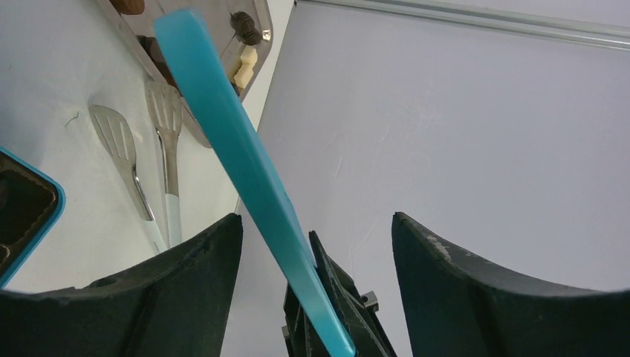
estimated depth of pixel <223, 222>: 5.1 in
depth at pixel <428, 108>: 26.3 in
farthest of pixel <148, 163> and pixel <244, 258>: pixel <244, 258>
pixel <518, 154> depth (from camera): 24.8 in
